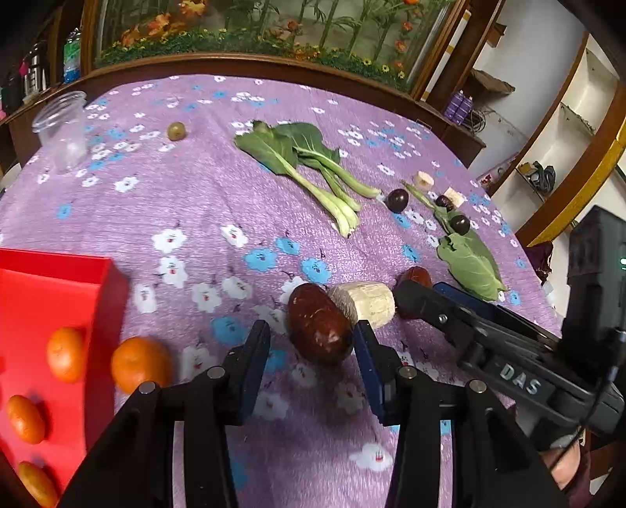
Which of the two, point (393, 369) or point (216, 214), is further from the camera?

point (216, 214)

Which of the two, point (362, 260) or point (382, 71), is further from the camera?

point (382, 71)

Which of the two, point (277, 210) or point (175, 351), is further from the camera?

point (277, 210)

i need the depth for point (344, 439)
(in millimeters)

111 mm

